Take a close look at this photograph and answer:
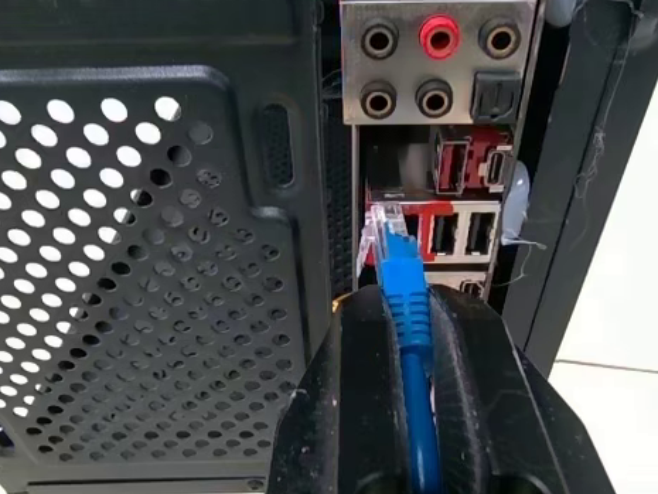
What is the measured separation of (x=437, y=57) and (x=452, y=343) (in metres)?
0.06

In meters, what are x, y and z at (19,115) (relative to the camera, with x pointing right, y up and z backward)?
(-0.062, 0.026, -0.113)

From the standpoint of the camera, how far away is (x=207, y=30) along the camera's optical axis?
0.343 ft

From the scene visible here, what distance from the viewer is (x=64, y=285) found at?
0.470 feet

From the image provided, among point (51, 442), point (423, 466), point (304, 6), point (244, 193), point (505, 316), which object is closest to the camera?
point (423, 466)

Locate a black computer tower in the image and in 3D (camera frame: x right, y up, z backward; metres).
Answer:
[115, 268], at (-0.053, -0.005, -0.140)

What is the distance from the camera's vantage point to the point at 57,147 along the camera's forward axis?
11.7 cm

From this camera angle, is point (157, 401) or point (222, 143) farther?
point (157, 401)

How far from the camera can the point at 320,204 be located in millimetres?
130

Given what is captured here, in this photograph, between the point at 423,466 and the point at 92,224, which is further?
the point at 92,224

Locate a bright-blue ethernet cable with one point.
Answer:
[408,326]

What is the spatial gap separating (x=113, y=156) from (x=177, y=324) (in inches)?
2.15

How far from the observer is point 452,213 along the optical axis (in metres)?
0.13

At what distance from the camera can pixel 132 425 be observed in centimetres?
18.4

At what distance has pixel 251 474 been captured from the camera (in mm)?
203

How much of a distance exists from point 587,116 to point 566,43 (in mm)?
18

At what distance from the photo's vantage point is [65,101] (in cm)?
11.1

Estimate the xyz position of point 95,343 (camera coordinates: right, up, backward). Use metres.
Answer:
(-0.066, -0.027, -0.158)
